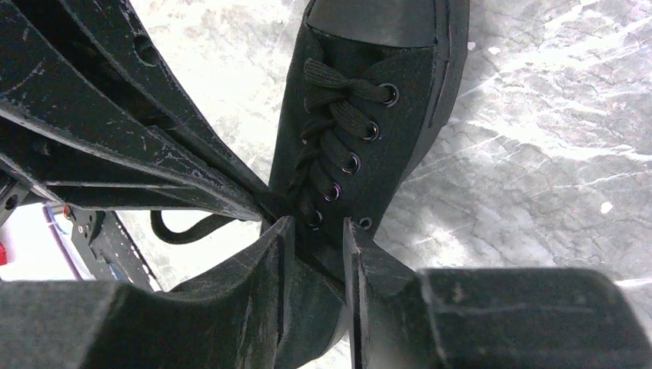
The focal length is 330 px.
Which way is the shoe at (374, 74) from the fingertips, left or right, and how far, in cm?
2.3 cm right
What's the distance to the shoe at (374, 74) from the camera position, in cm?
13.8 cm
